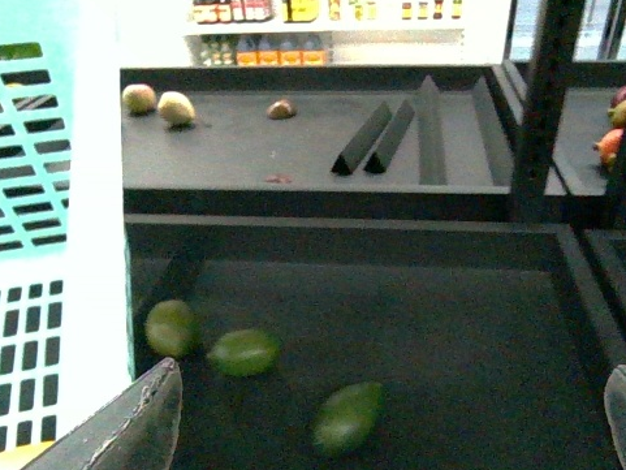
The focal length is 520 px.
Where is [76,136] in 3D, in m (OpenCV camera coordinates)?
(-0.100, -0.041, 0.228)

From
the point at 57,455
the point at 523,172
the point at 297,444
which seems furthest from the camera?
the point at 523,172

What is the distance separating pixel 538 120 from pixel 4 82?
0.627 meters

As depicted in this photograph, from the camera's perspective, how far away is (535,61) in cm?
65.9

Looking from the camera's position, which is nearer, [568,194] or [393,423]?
[393,423]

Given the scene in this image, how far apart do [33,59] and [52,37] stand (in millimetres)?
16

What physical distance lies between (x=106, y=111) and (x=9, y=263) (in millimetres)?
224

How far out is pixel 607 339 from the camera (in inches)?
23.36

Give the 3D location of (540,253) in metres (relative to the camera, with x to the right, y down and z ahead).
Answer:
(0.356, 0.028, 0.786)

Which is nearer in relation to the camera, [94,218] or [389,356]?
[94,218]

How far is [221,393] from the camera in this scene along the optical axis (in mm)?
594

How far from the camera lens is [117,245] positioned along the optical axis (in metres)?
0.199

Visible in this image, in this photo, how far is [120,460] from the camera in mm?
78

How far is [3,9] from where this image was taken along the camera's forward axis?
28.1 cm

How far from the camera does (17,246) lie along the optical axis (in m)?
0.394

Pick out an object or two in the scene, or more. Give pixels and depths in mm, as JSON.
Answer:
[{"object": "dark green avocado", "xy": [348, 417], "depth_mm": 537}, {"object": "basket wall", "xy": [12, 207], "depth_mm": 358}]

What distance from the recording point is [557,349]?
0.660m

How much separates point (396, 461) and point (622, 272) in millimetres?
409
